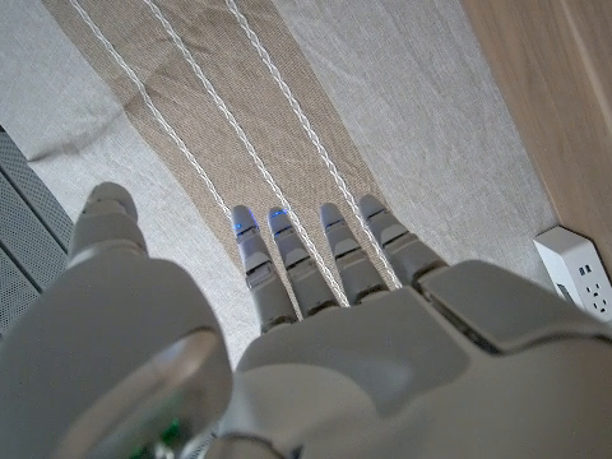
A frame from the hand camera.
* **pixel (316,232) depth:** 556mm
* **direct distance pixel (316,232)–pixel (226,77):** 306mm
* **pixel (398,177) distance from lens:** 518mm
